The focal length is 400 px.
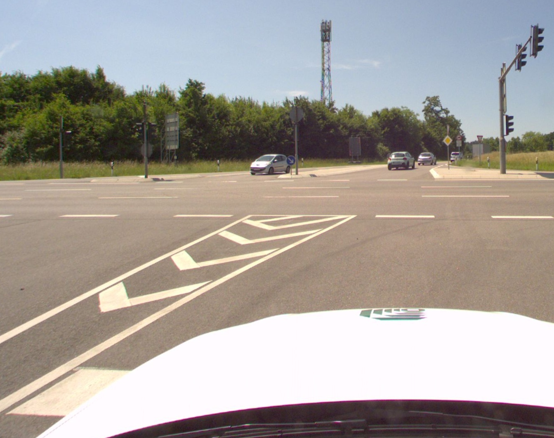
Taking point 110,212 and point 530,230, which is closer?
point 530,230

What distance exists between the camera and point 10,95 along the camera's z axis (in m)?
53.2

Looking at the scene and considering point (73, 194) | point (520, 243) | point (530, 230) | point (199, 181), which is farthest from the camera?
point (199, 181)

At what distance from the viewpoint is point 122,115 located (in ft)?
164

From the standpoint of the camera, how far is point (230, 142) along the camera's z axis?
54.9m

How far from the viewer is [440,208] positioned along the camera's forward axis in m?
10.5

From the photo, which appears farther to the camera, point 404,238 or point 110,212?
point 110,212

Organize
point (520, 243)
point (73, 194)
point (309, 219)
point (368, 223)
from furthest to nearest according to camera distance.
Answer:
point (73, 194) > point (309, 219) > point (368, 223) > point (520, 243)

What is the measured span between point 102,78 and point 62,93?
4.86 metres

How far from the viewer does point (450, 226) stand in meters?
8.08

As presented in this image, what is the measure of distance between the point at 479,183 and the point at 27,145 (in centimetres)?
4638

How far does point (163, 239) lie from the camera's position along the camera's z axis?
8.45 meters

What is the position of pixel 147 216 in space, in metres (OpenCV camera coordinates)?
(-3.19, -0.15, 11.96)

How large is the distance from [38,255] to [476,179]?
59.3 feet

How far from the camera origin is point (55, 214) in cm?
1329

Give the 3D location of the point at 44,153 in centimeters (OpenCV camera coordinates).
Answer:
(-2215, -693, 4742)

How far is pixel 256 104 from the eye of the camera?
2528 inches

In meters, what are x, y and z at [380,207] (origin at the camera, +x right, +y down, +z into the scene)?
(3.04, -0.29, 11.44)

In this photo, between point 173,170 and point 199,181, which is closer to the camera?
point 199,181

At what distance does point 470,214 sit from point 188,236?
6.44 metres

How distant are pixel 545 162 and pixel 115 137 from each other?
43.7 meters

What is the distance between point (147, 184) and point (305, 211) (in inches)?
584

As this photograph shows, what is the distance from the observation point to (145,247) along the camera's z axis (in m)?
7.96
